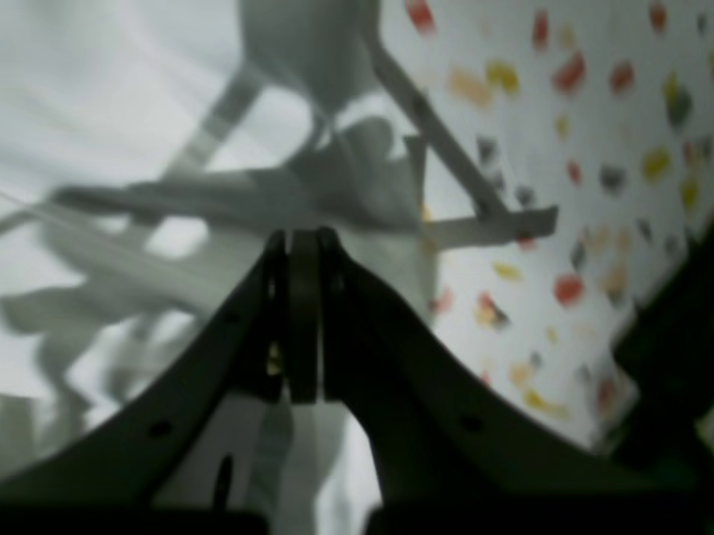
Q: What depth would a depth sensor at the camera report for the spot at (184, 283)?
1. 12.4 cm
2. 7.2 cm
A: 1.
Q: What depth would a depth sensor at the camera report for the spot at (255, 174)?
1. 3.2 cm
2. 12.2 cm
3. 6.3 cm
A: 2.
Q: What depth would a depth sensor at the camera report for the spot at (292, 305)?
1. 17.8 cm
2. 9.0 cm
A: 2.
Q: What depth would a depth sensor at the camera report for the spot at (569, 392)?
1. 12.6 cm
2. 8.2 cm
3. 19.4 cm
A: 3.
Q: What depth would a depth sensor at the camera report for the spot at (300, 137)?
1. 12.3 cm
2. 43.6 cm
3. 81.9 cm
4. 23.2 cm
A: 1.
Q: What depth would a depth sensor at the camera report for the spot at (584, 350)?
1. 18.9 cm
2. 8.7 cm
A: 1.
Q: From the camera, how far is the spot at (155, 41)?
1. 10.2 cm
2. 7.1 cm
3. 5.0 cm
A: 1.
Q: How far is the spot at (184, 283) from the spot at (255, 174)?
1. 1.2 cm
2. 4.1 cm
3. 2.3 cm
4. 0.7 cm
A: 2.
